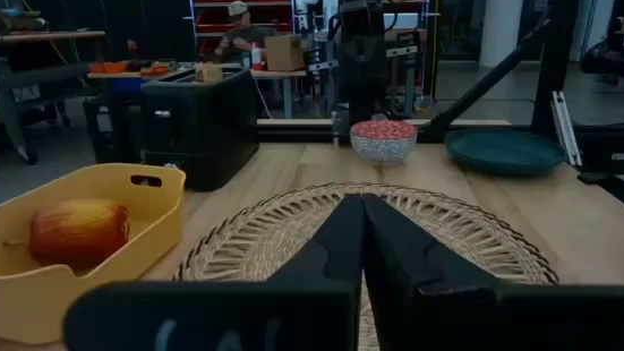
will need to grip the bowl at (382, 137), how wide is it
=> about 11.1 cm
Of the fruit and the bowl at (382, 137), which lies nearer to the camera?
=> the fruit
